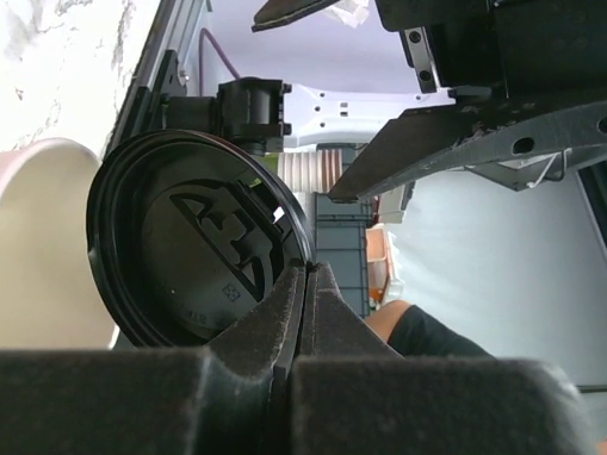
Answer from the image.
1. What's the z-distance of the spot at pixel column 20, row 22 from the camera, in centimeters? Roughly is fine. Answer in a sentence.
From the viewpoint of this photo, the spot at pixel column 20, row 22 is 30 cm away.
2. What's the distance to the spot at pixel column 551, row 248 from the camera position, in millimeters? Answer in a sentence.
The spot at pixel column 551, row 248 sits 2687 mm from the camera.
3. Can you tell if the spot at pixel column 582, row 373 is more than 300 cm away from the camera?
Nope.
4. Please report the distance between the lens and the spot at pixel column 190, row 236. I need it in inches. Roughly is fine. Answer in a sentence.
The distance between the lens and the spot at pixel column 190, row 236 is 7 in.
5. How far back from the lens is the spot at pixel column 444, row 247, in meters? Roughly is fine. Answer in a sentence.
From the lens, the spot at pixel column 444, row 247 is about 2.73 m away.
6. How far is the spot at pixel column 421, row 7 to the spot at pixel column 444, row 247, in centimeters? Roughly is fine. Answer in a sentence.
The distance separating the spot at pixel column 421, row 7 and the spot at pixel column 444, row 247 is roughly 266 cm.
